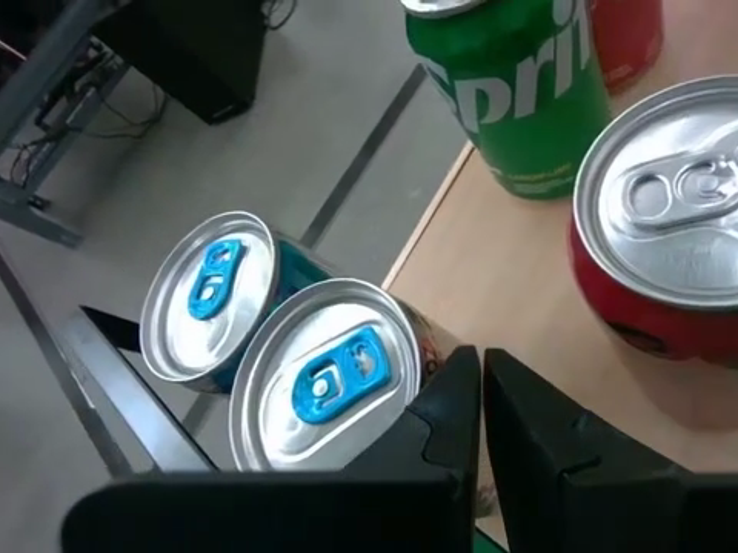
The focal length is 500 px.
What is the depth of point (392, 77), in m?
1.759
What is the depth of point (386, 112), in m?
1.701
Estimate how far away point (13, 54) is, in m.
2.057
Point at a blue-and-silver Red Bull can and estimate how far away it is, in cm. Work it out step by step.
Position in the image: (237, 268)
Edge pixels: (154, 373), (278, 233)
Apparent span = sqrt((278 - 154)^2 + (373 - 233)^2) = 187 px
Physical span ≈ 5.0 cm
Depth = focal length * physical span / apparent span = 500 * 5.0 / 187 = 13.4 cm
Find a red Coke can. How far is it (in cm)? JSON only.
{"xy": [732, 228], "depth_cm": 9.3}
